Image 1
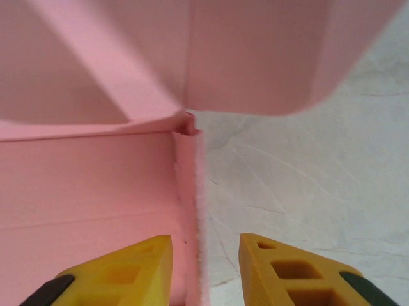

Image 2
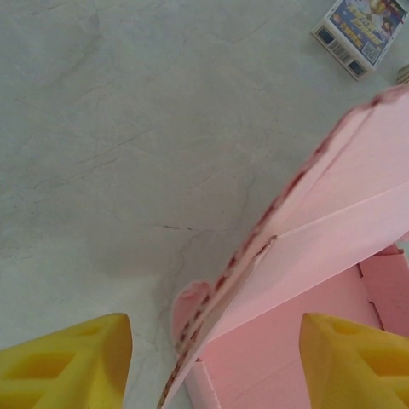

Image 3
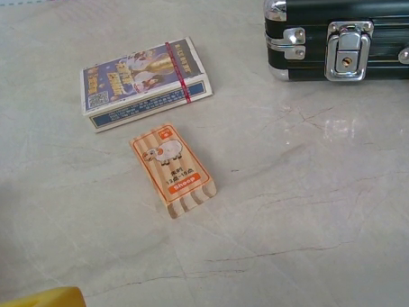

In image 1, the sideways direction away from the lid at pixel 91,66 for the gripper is right.
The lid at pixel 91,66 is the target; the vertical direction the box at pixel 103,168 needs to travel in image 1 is up.
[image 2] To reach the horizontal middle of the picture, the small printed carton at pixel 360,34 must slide left.
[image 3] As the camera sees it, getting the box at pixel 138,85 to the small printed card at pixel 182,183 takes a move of 43 millimetres to the right, 67 millimetres down and 56 millimetres back.
